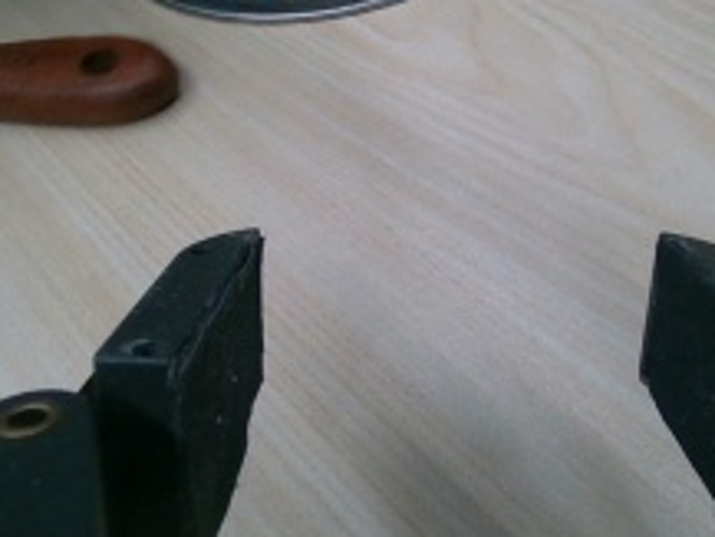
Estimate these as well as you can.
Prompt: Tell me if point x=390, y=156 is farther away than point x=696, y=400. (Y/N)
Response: Y

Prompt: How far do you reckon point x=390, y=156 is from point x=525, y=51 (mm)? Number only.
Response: 47

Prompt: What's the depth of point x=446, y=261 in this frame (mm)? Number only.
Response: 148

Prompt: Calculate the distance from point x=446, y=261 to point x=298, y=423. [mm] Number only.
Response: 44

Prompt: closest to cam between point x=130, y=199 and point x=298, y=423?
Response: point x=298, y=423

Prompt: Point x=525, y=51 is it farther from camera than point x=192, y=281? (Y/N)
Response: Y

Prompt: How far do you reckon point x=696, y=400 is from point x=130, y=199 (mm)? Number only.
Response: 130

